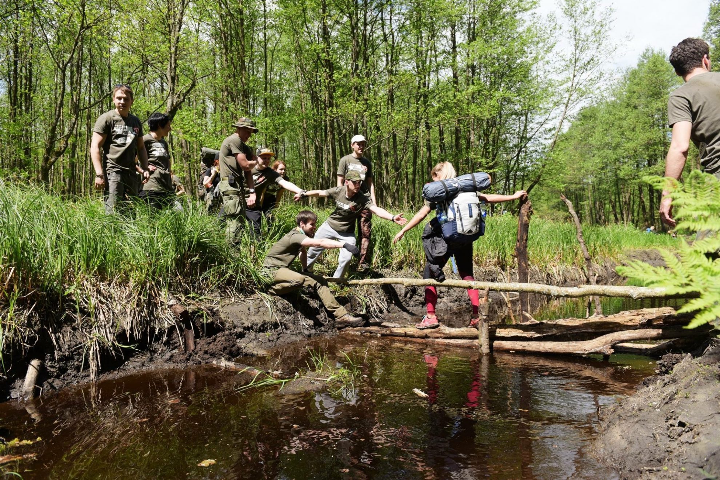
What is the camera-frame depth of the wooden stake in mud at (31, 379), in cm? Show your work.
Edges: (35, 358), (25, 400)
Physical size across the view: about 35.9 cm
Size in pixels = sqrt((35 - 25)^2 + (400 - 358)^2) = 43 px
Focal length: about 410 px
Depth = focal length * physical size / size in pixels = 410 * 35.9 / 43 = 342.3 cm
